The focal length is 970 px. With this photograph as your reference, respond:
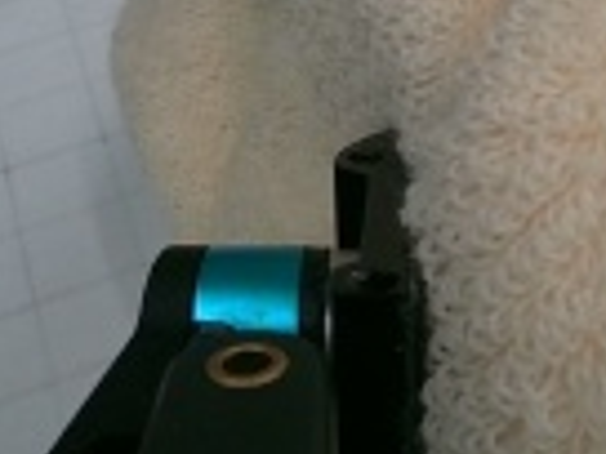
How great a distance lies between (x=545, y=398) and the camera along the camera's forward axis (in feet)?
0.265

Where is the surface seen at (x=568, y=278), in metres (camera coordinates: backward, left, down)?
(-0.083, -0.023, 0.004)

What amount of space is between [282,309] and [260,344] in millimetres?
11

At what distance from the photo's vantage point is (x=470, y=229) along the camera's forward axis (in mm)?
88

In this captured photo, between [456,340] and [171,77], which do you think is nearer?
[456,340]

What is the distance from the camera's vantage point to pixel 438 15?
123 millimetres

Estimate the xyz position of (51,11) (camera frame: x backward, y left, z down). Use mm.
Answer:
(-262, 66, -58)

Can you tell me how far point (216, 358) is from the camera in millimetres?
74

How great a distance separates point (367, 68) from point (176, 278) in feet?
0.175

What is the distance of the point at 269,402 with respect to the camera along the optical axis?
0.069 m

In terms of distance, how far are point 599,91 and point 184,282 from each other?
43 mm

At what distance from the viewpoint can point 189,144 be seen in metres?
0.171

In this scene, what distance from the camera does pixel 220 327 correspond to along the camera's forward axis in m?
0.086

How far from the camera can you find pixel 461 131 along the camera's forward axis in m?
0.093

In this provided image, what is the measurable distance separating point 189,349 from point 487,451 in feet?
0.088

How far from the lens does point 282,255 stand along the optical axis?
0.295 ft

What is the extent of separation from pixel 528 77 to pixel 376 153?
0.074ft

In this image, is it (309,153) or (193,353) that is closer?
(193,353)

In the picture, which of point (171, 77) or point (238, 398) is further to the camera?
point (171, 77)

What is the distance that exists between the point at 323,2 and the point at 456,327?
72 millimetres

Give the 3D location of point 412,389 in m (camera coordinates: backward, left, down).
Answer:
(-0.085, -0.010, 0.014)
